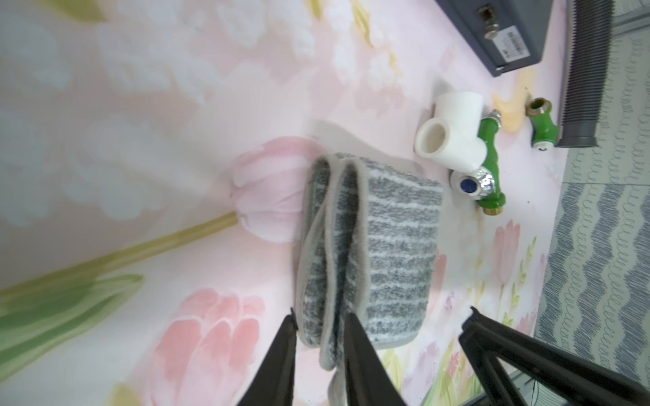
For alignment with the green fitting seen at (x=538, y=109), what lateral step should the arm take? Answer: 317 millimeters right
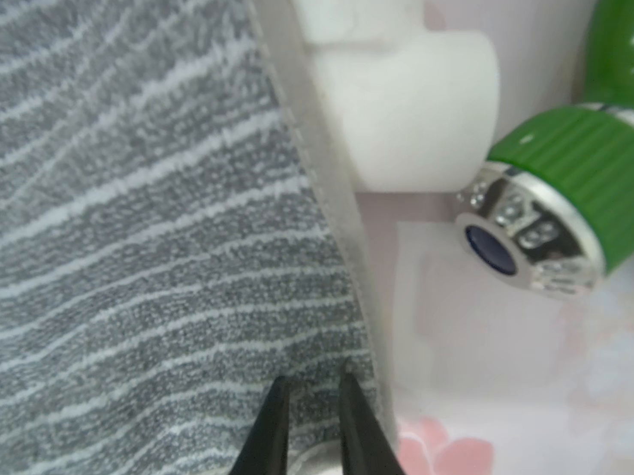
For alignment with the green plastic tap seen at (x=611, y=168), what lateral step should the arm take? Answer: 61 millimeters right
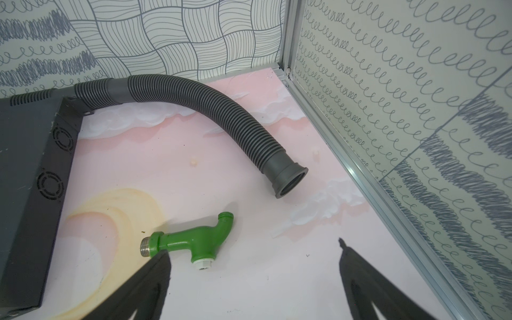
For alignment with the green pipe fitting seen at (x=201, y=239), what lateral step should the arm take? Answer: 61 millimeters left
